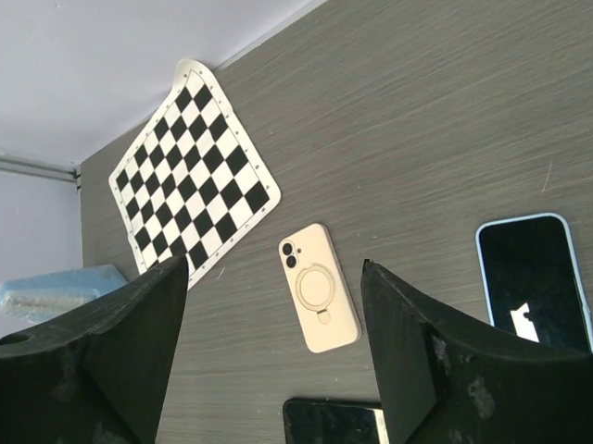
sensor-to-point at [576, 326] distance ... 345 millimetres
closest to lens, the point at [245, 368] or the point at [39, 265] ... the point at [245, 368]
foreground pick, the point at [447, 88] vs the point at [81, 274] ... the point at [447, 88]
